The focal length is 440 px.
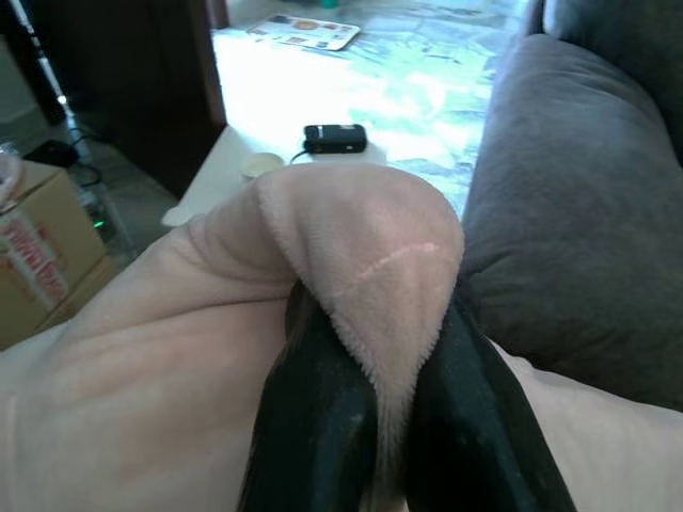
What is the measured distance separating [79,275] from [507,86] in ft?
2.475

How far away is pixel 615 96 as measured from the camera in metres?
0.580

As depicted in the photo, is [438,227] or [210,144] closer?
[438,227]

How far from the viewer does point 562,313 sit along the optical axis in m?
0.312

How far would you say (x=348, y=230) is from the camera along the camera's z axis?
65mm

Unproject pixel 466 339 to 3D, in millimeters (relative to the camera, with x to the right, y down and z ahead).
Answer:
(17, 12, 61)

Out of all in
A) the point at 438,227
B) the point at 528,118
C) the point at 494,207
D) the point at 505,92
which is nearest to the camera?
the point at 438,227

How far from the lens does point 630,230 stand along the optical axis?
1.150 ft

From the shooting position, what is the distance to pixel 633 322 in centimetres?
30.5

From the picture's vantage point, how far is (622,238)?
0.344m

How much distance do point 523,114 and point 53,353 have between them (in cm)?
53.9

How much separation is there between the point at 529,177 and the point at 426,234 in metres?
0.385

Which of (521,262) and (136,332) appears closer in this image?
(136,332)

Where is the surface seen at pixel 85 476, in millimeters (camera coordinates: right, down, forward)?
(-57, 48, 92)

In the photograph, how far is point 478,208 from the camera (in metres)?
0.418

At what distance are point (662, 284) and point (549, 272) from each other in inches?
3.22

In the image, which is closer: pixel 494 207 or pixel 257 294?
pixel 257 294

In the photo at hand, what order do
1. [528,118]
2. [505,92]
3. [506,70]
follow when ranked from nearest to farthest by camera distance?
[528,118] → [505,92] → [506,70]

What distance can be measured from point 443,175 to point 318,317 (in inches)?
54.43

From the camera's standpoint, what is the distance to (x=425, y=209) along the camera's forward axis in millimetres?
71

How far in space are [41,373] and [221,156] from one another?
783 mm

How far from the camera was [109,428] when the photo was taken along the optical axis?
9.6 cm

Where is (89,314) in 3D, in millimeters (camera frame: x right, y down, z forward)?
(-65, 15, 108)
